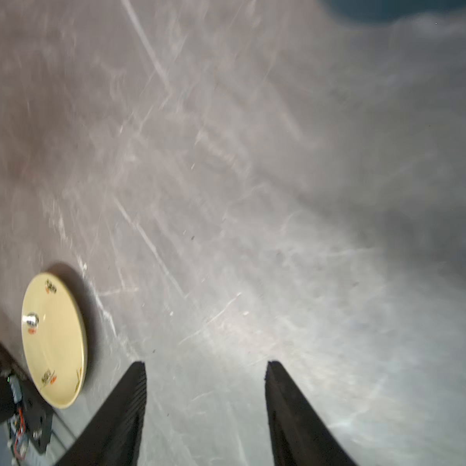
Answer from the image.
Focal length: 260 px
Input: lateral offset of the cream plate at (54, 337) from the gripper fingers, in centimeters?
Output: From here, 19.8 centimeters to the left.
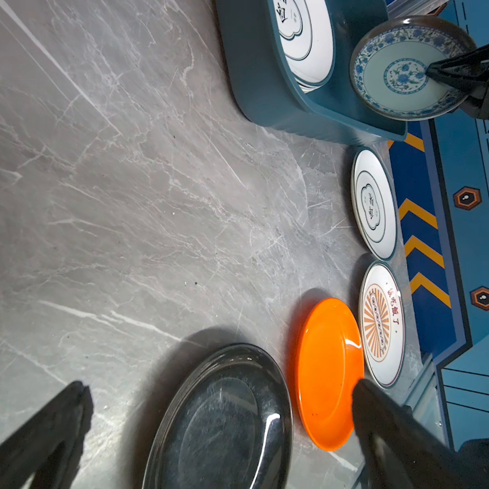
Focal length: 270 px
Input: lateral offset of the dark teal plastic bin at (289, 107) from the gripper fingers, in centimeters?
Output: From here, 6.4 centimeters to the right.
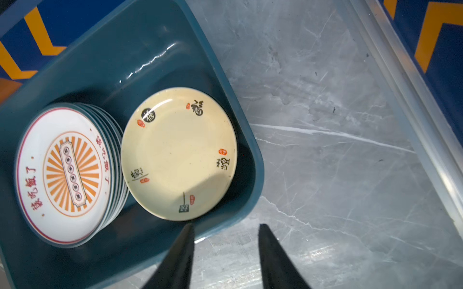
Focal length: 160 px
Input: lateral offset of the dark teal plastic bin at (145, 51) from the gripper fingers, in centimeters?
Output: From here, 11.2 centimeters to the left.
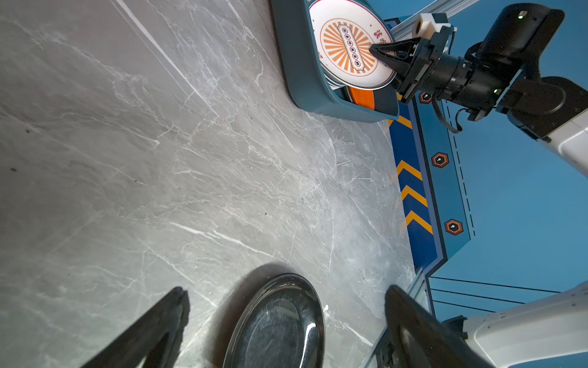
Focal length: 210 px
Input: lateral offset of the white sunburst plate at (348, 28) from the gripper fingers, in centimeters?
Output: From here, 11.3 centimeters to the right.
